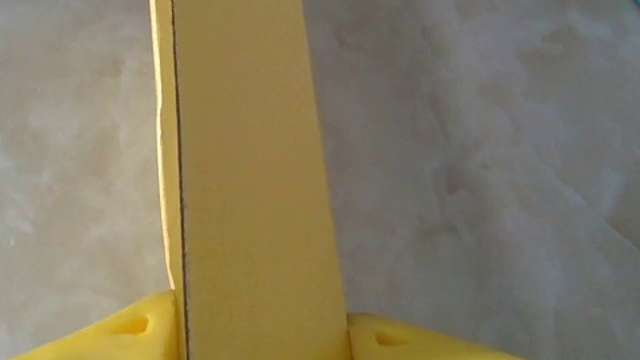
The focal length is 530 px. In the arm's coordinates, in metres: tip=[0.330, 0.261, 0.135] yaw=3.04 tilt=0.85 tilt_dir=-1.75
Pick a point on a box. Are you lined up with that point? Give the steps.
Box: pixel (236, 76)
Where the gripper would land if lowered straight down: (265, 333)
Offset right in the picture ≈ -0.006 m
Offset up in the picture ≈ 0.044 m
Picture right, in the arm's axes = (cos(yaw), sin(yaw)) = (cos(3.04), sin(3.04)) = (-0.995, 0.101)
Picture up, in the arm's axes = (-sin(yaw), cos(yaw)) = (-0.101, -0.995)
Move = offset right · picture right + offset up · picture up = -0.006 · (-0.995, 0.101) + 0.044 · (-0.101, -0.995) = (0.002, -0.044) m
Goal = tip + move = (0.330, 0.261) + (0.002, -0.044) = (0.332, 0.217) m
Length of the move = √(0.002² + (-0.044)²) = 0.044 m
Lined up (within 0.02 m)? 0.044 ≥ 0.02, so no
